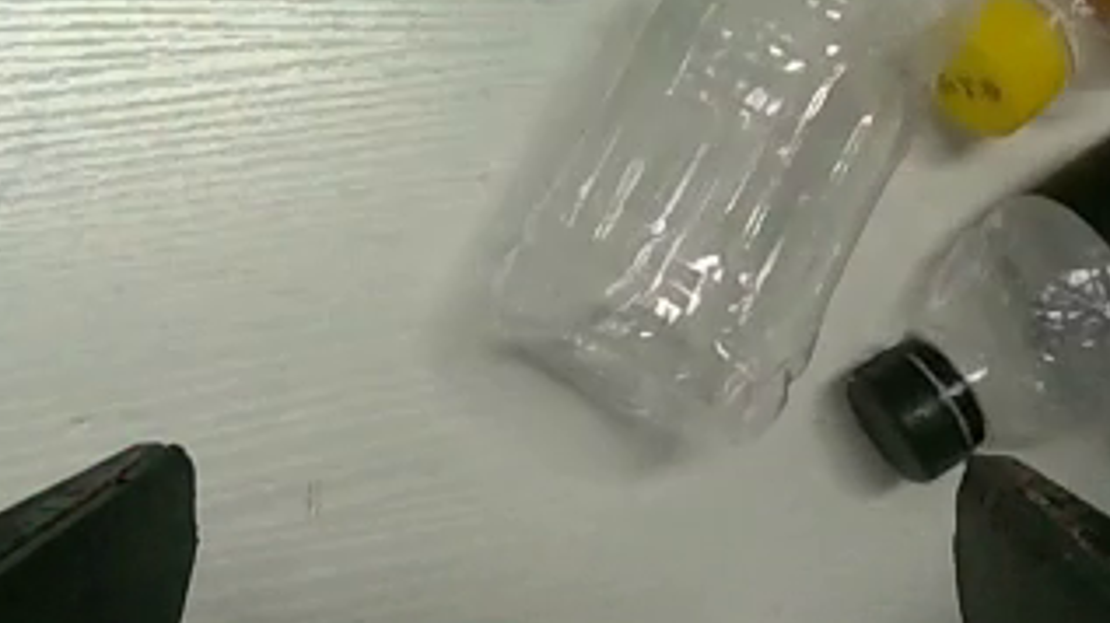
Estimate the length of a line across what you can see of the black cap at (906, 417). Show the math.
Actual size ≈ 2.6 cm
Edge pixels: (872, 440), (966, 378)
Size in the image = sqrt((966 - 872)^2 + (440 - 378)^2) = 113 px
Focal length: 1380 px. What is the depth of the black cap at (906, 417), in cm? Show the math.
Depth = focal length * actual size / size in the image = 1380 * 2.6 / 113 = 31.8 cm
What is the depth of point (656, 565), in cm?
31.9
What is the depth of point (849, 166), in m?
0.292
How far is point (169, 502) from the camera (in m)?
0.144
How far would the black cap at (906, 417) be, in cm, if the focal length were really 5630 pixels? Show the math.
Depth = focal length * actual size / size in the image = 5630 * 2.6 / 113 = 129.5 cm
